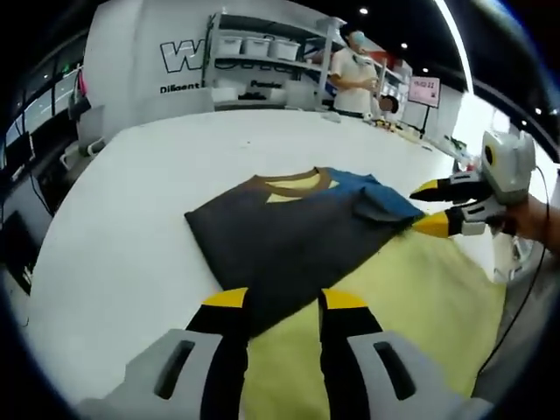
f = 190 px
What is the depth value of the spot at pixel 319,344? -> 109 millimeters.
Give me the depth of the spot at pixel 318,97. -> 2124 millimeters.
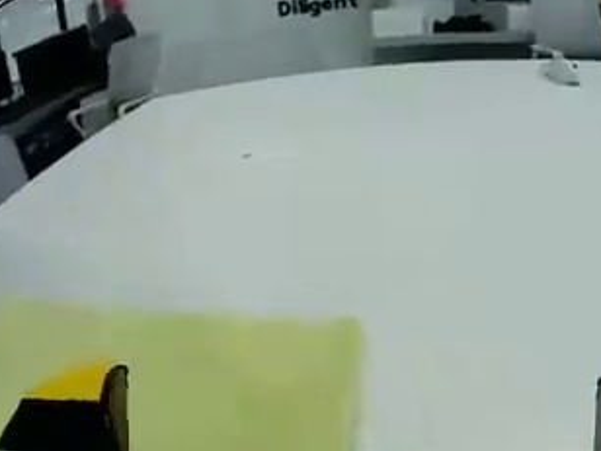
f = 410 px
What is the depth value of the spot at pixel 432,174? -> 436 millimeters.
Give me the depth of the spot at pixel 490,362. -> 216 millimeters.
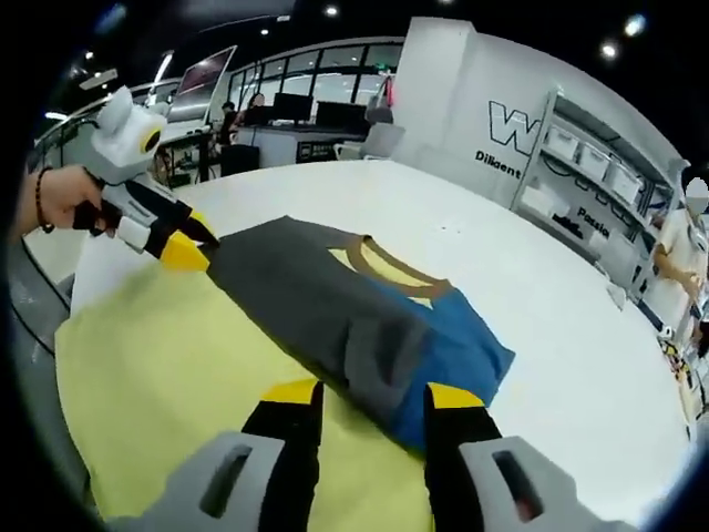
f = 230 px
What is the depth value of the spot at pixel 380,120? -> 2060 millimeters.
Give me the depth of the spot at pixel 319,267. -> 246 millimeters.
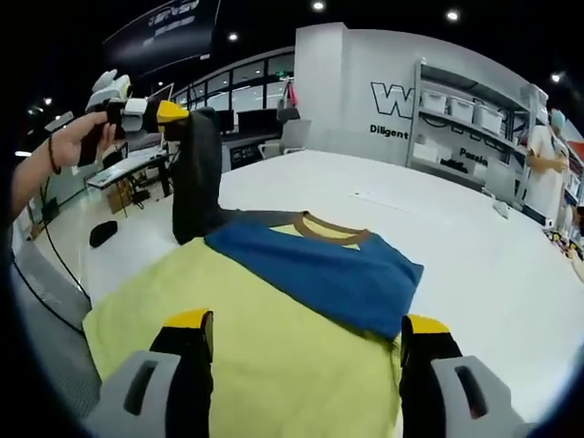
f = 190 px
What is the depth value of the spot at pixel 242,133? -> 2395 millimeters.
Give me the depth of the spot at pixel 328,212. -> 395 millimeters.
